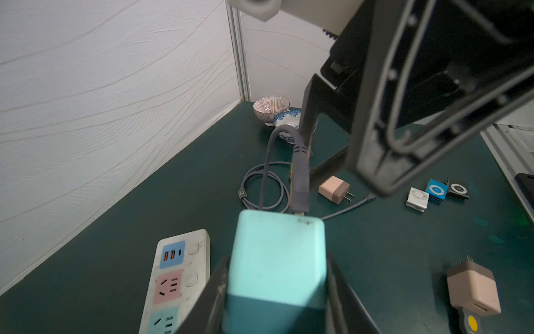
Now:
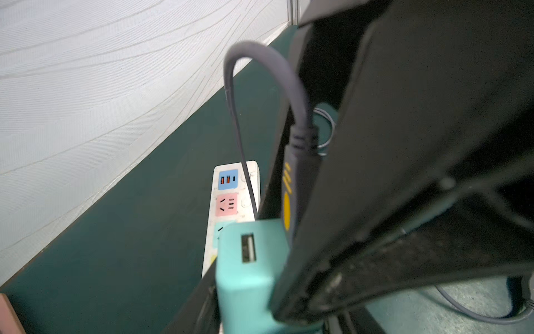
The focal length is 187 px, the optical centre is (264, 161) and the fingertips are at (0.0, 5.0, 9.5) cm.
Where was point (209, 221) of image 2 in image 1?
[144, 313]
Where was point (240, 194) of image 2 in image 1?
[185, 271]
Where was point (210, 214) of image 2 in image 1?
[147, 302]
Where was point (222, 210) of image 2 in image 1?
[162, 295]
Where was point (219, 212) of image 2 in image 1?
[158, 298]
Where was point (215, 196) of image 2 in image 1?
[156, 277]
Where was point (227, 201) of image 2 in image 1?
[170, 282]
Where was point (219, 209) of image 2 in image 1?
[159, 293]
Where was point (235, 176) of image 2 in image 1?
[182, 249]
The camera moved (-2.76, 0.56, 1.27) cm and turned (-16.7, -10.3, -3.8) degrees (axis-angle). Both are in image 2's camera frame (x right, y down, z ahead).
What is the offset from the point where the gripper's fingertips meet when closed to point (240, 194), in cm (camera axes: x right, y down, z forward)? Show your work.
Match in image 1: (185, 271)
Lens distortion: small
With the camera's turn undone = (185, 271) rotated by (16.7, 10.3, 3.8) degrees = (224, 200)
Shift in x = 224 - 240 = -16 px
Pixels from centre = 224 - 264 = -40 px
Depth = (focal length × move right - pixels from centre × move ahead) / shift = (187 × (-2.76) - (-40) × 1.27) / (-16) = (-516.12 - (-50.8)) / (-16) = -465.32 / (-16) = 29.1 cm
Right of the camera ≈ -3.7 cm
Down from the camera ≈ 4.9 cm
Offset = (right, down, depth) - fingertips = (-3.7, 4.9, 29.1) - (0.0, 5.0, 9.5) = (-3.7, -0.1, 19.6) cm
Would closing now pinch that exact spot? no
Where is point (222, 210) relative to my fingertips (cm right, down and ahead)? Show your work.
Match in image 1: (162, 295)
Lens distortion: small
With the camera's turn undone = (162, 295) rotated by (16.7, 10.3, 3.8) degrees = (207, 215)
Shift in x = 207 - 222 = -15 px
Pixels from centre = 207 - 264 = -57 px
Depth = (focal length × move right - pixels from centre × move ahead) / shift = (187 × (-2.76) - (-57) × 1.27) / (-15) = (-516.12 - (-72.39)) / (-15) = -443.73 / (-15) = 29.6 cm
Right of the camera ≈ -6.6 cm
Down from the camera ≈ 7.3 cm
Offset = (right, down, depth) - fingertips = (-6.6, 7.3, 29.6) - (0.0, 5.0, 9.5) = (-6.6, 2.3, 20.1) cm
Would closing now pinch that exact spot? no
